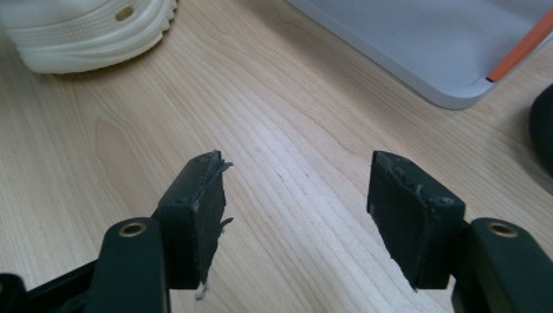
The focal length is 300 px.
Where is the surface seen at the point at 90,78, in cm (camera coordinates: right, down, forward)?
(-15.9, -6.7, 25.4)

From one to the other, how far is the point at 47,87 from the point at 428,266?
30.6 centimetres

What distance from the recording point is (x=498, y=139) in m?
0.197

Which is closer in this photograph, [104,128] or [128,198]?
[128,198]

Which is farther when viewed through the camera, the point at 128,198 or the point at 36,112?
the point at 36,112

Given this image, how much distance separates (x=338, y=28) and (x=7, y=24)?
0.808 ft

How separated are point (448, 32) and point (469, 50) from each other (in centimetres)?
2.2

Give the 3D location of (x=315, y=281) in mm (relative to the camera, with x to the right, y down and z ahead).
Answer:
(21, 69, 164)

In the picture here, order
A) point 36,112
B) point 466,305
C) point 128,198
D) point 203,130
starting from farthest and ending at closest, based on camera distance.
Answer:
point 36,112, point 203,130, point 128,198, point 466,305

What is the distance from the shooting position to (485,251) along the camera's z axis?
6.2cm

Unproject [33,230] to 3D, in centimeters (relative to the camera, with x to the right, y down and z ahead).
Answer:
(-15.8, 4.8, 19.2)

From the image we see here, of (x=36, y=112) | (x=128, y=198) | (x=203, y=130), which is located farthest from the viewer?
(x=36, y=112)

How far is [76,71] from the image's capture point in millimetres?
241

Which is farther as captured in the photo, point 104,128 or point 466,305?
point 104,128

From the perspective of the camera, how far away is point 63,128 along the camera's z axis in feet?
0.757

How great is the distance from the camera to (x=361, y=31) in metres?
0.240

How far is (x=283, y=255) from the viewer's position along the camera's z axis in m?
0.172

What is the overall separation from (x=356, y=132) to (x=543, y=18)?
0.126m

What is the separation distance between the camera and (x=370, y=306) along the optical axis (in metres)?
0.157

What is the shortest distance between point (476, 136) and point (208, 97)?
0.190 m

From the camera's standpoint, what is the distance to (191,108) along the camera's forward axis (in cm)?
22.9

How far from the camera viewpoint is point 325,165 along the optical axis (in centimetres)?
19.8

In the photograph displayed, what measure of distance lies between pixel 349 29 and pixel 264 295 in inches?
8.06
